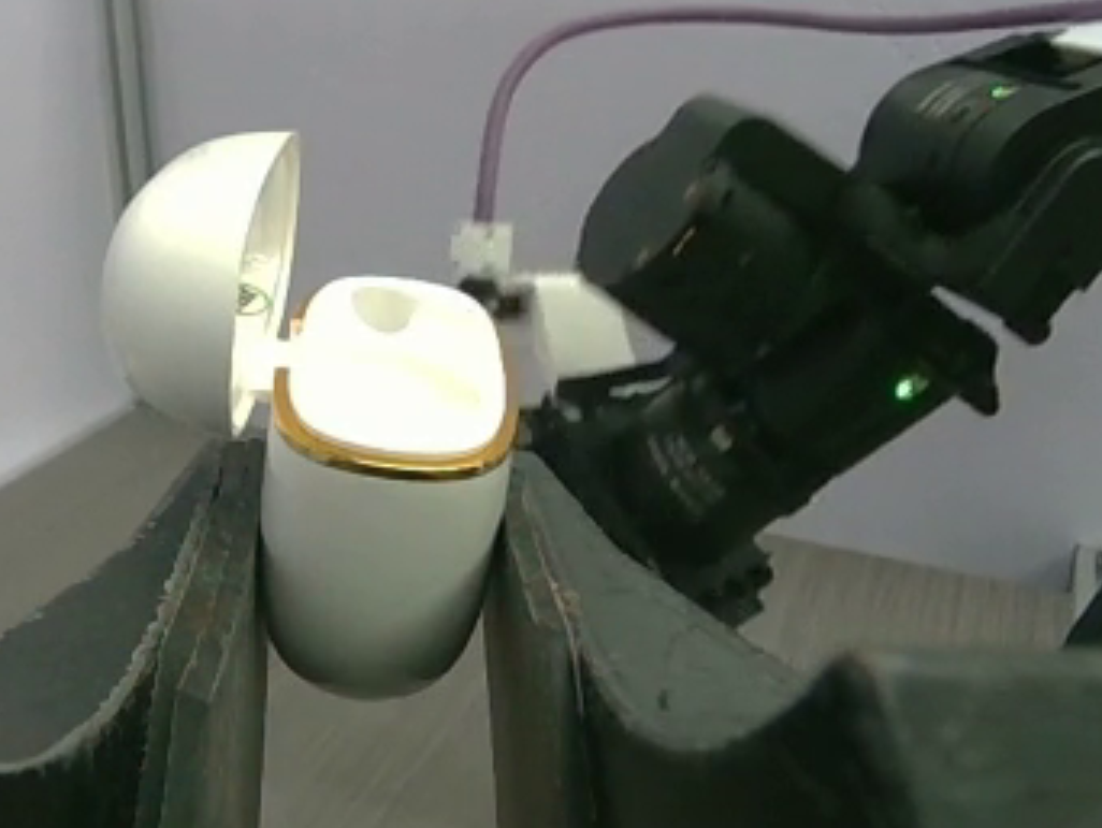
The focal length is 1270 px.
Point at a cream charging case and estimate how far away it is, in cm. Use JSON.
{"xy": [385, 391], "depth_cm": 11.2}
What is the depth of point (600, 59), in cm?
83.5
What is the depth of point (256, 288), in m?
0.14
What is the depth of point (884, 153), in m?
0.39
